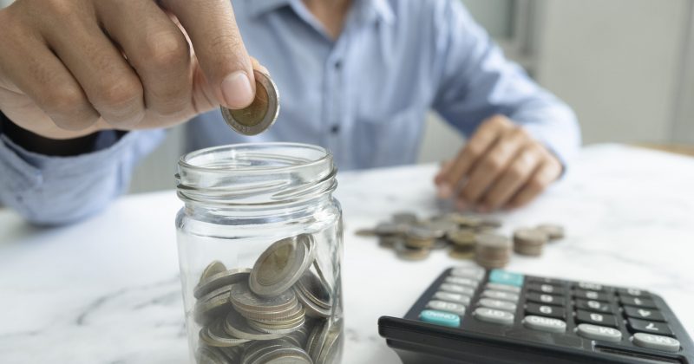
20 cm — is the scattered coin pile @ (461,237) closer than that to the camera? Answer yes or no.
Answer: No.
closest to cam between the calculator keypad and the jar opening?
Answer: The nearer one is the jar opening.
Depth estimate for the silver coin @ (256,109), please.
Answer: About 31.1 cm from the camera.
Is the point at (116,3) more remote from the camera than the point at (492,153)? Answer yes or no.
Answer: No.
